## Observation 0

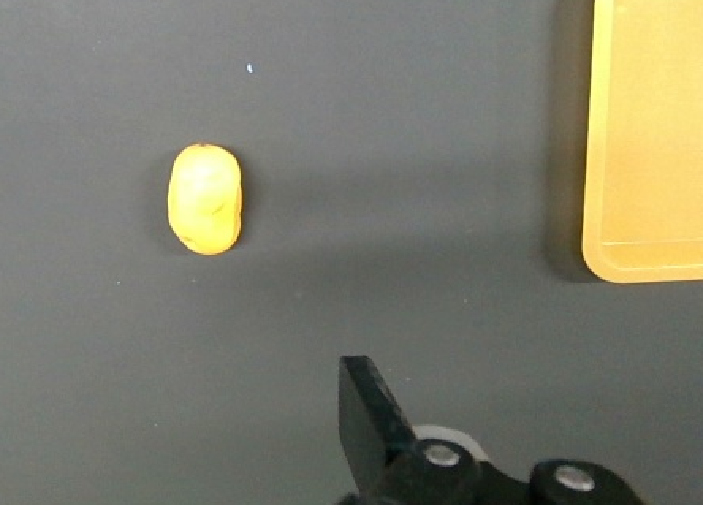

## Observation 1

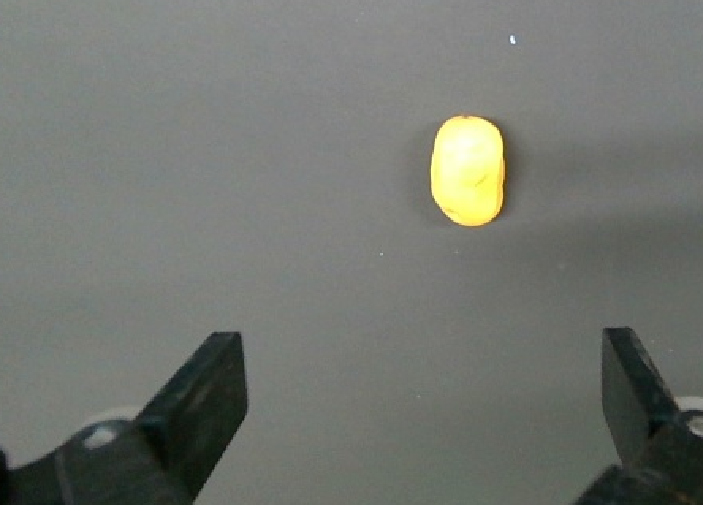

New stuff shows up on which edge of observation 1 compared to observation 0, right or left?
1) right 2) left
2

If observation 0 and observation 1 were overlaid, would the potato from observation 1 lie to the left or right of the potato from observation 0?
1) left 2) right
2

